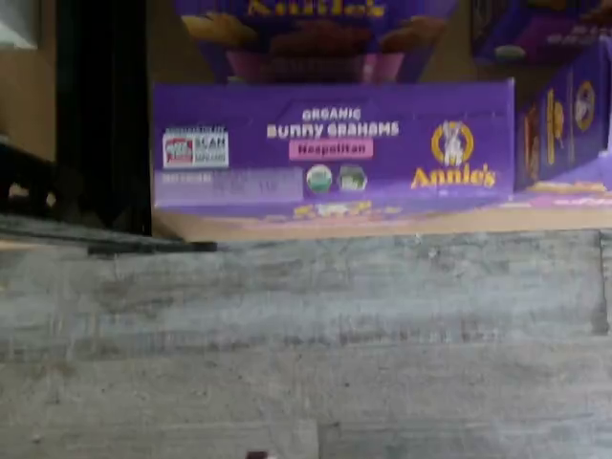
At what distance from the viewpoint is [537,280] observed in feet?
1.570

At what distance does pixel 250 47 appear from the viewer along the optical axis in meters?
0.329

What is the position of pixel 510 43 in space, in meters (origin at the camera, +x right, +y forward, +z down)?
(0.127, 0.377, -0.128)

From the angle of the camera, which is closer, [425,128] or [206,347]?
[425,128]

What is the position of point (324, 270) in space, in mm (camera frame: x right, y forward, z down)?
(9, 487, 25)

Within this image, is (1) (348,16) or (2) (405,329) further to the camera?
(2) (405,329)

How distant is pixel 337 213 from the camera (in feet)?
0.894

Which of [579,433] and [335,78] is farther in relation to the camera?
[579,433]

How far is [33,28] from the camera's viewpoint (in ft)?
1.381

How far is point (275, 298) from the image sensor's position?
0.487 m

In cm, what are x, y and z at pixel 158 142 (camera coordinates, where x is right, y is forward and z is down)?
(-5.9, 21.9, -3.7)

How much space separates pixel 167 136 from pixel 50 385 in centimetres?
35.9

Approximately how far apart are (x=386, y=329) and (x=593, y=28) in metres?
0.264

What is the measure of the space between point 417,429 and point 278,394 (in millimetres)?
117

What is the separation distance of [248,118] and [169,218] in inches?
8.72

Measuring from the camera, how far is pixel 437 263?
483 mm

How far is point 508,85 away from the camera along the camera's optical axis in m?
0.216

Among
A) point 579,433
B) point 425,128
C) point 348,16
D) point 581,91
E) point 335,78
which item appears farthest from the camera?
point 579,433

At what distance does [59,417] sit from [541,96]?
44.3 centimetres

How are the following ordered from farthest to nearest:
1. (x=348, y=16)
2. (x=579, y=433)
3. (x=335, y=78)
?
1. (x=579, y=433)
2. (x=335, y=78)
3. (x=348, y=16)

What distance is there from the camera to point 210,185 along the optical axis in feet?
0.716

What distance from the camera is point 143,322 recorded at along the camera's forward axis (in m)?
0.491

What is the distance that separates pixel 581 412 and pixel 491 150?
34.3 centimetres
